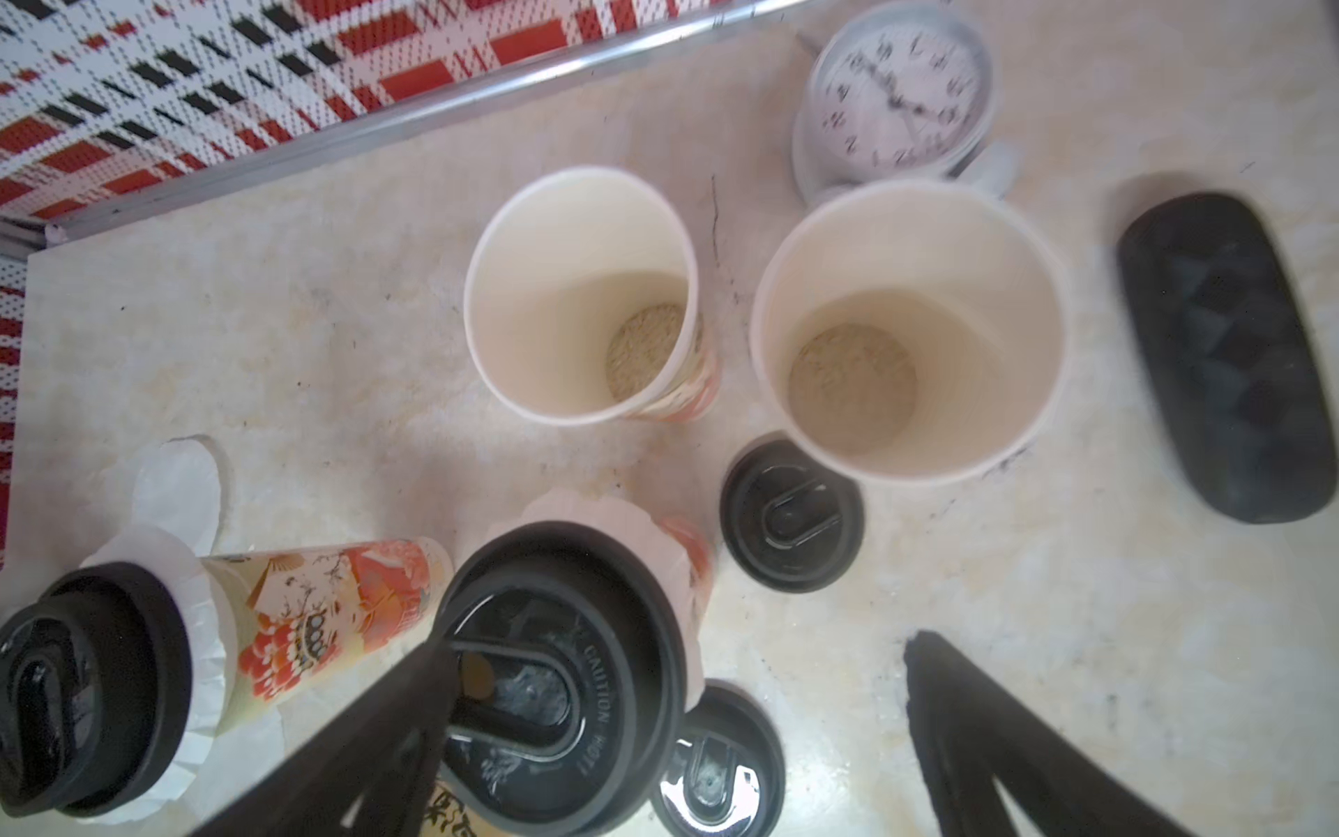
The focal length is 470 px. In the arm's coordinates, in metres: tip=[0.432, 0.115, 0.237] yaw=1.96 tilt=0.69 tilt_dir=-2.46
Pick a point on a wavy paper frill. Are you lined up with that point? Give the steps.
Wavy paper frill: at (618, 521)
Spot straight below the gripper: (751, 564)
Error right in the picture ≈ -0.032 m
Error up in the picture ≈ 0.028 m
Picture right, in the arm's axes = (cos(yaw), sin(yaw)) = (cos(1.96), sin(1.96)) = (-0.379, 0.925)
Picture up, in the arm's axes = (-sin(yaw), cos(yaw)) = (-0.925, -0.379)
Move = error right × picture right + error up × picture up = -0.032 × (-0.379, 0.925) + 0.028 × (-0.925, -0.379) = (-0.014, -0.040) m
New position = tip + move = (0.432, 0.115) + (-0.014, -0.040) = (0.418, 0.075) m
Distance to move = √((-0.014)² + (-0.040)²) = 0.042 m
Lined up (within 0.02 m)? 0.042 ≥ 0.02, so no
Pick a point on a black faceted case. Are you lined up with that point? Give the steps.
Black faceted case: at (1224, 354)
Spot straight below the gripper: (751, 564)
Error right in the picture ≈ 0.237 m
Error up in the picture ≈ 0.105 m
Picture right, in the arm's axes = (cos(yaw), sin(yaw)) = (cos(1.96), sin(1.96)) = (-0.379, 0.925)
Picture up, in the arm's axes = (-sin(yaw), cos(yaw)) = (-0.925, -0.379)
Move = error right × picture right + error up × picture up = 0.237 × (-0.379, 0.925) + 0.105 × (-0.925, -0.379) = (-0.187, 0.179) m
New position = tip + move = (0.432, 0.115) + (-0.187, 0.179) = (0.245, 0.294) m
Distance to move = √((-0.187)² + 0.179²) = 0.259 m
Lined up (within 0.02 m)? 0.259 ≥ 0.02, so no
